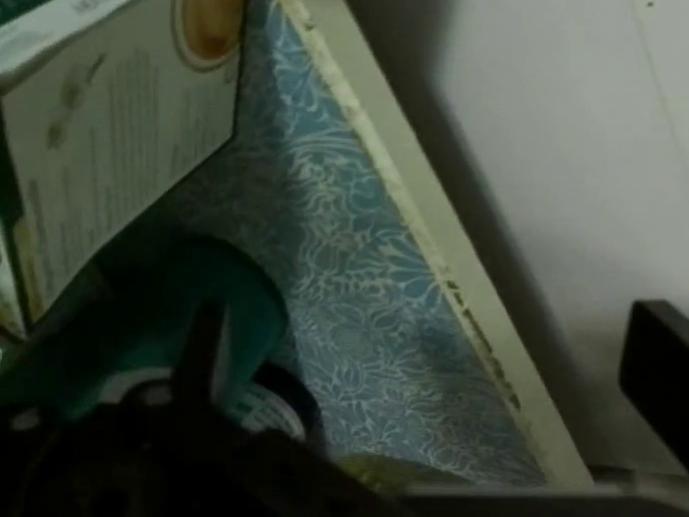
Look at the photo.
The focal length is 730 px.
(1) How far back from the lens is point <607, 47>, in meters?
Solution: Approx. 0.288 meters.
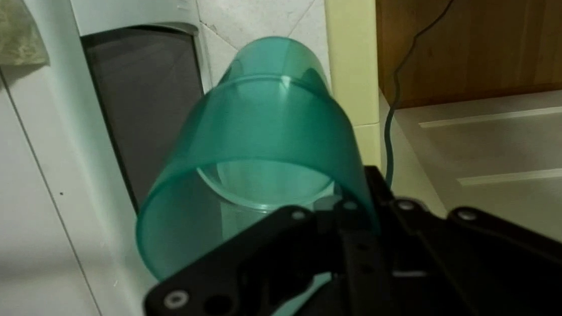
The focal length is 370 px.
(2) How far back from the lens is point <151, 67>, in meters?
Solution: Approx. 0.319 meters.
